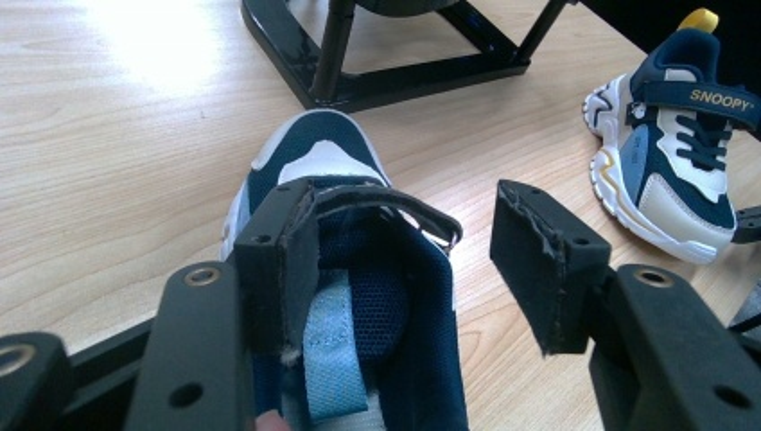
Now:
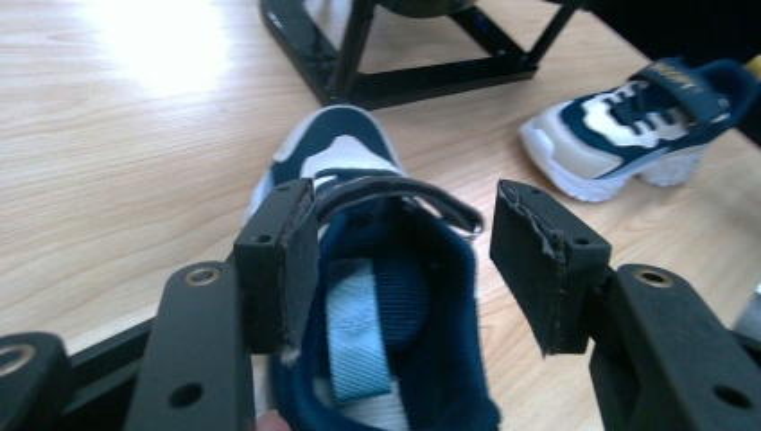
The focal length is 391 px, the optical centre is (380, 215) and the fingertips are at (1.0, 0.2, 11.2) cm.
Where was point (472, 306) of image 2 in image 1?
[451, 317]
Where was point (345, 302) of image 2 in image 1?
[321, 315]
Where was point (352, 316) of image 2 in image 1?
[328, 331]
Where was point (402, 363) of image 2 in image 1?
[381, 377]
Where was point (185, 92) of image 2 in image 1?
[165, 98]
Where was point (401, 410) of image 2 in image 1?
[381, 424]
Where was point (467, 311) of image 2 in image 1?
[444, 324]
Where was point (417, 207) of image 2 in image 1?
[394, 216]
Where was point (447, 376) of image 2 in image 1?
[425, 391]
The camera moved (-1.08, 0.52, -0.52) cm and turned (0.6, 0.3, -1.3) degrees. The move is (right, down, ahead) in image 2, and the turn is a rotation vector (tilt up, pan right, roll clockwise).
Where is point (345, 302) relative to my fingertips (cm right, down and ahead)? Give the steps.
Same point in image 1: (321, 315)
Lens distortion: small
Without the rotation = (321, 315) rotated by (-0.6, -0.3, 1.3) degrees = (316, 318)
Shift in x = 316 - 345 = -29 px
Pixels from centre = 316 - 380 = -64 px
Depth = (focal length * move right - pixels from centre * move ahead) / shift = (391 * (-1.08) - (-64) * (-0.52)) / (-29) = (-422.28 - 33.28) / (-29) = -455.56 / (-29) = 15.7 cm
Right of the camera = (x - centre x) * depth / focal length = (345 - 380) * 15.7 / 391 = -1.4 cm
Down from the camera = (y - centre y) * depth / focal length = (302 - 215) * 15.7 / 391 = 3.5 cm
Offset = (right, down, depth) - fingertips = (-1.4, 3.5, 15.7) - (1.0, 0.2, 11.2) = (-2.4, 3.3, 4.5) cm
Between the fingers? no
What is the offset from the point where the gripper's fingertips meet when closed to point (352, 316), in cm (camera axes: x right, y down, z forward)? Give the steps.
Same point in image 1: (328, 331)
Lens distortion: small
Without the rotation = (328, 331) rotated by (-0.6, -0.3, 1.3) degrees = (323, 334)
Shift in x = 323 - 352 = -29 px
Pixels from centre = 323 - 380 = -57 px
Depth = (focal length * move right - pixels from centre * move ahead) / shift = (391 * (-1.08) - (-57) * (-0.52)) / (-29) = (-422.28 - 29.64) / (-29) = -451.92 / (-29) = 15.6 cm
Right of the camera = (x - centre x) * depth / focal length = (352 - 380) * 15.6 / 391 = -1.1 cm
Down from the camera = (y - centre y) * depth / focal length = (316 - 215) * 15.6 / 391 = 4.0 cm
Offset = (right, down, depth) - fingertips = (-1.1, 4.0, 15.6) - (1.0, 0.2, 11.2) = (-2.1, 3.8, 4.4) cm
Between the fingers? no
